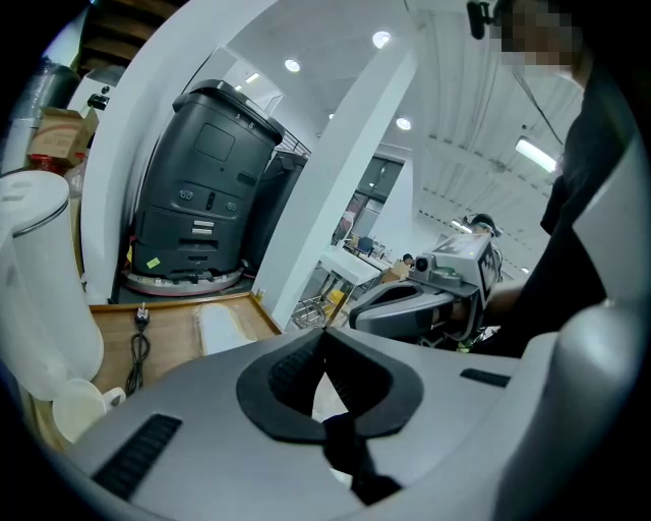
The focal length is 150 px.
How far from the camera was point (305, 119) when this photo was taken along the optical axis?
427.7cm

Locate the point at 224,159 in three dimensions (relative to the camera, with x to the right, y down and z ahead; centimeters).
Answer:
(-45.1, -43.9, 55.0)

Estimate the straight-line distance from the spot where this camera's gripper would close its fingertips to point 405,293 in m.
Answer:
0.120

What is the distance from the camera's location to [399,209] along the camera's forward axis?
535.7 cm

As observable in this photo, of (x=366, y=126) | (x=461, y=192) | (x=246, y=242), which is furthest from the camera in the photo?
(x=461, y=192)

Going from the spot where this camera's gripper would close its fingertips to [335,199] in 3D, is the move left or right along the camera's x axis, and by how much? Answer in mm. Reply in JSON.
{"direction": "right", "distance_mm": 48}

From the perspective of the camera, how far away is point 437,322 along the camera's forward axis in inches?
4.71

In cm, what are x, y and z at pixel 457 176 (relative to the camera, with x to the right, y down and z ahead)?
(275.8, -166.0, 236.5)

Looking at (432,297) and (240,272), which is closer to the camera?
(432,297)

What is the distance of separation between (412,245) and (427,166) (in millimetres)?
3211

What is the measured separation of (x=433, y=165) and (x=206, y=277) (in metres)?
4.021

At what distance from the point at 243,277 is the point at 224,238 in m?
0.421

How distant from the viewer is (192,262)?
2.134ft

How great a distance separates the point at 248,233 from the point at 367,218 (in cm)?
568.3

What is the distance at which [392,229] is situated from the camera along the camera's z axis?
5.481 metres

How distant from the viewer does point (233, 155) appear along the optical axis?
1.882ft

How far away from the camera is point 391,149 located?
4.910 metres

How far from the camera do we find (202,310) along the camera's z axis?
0.970 ft

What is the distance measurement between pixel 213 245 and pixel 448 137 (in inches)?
128.22

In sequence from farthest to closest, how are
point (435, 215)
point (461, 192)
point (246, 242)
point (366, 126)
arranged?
point (435, 215) > point (461, 192) > point (246, 242) > point (366, 126)

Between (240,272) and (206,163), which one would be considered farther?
(240,272)

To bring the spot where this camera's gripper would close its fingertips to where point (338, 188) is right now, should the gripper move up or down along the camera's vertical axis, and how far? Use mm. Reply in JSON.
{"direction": "up", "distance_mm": 392}

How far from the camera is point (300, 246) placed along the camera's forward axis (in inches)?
29.99

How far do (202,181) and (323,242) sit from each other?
26.90 inches

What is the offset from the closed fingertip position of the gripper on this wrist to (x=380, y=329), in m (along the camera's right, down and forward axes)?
(0.038, 0.006, 0.004)

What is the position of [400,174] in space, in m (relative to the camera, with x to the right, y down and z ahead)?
(3.022, -3.263, 5.303)

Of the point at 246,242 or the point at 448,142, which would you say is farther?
the point at 448,142
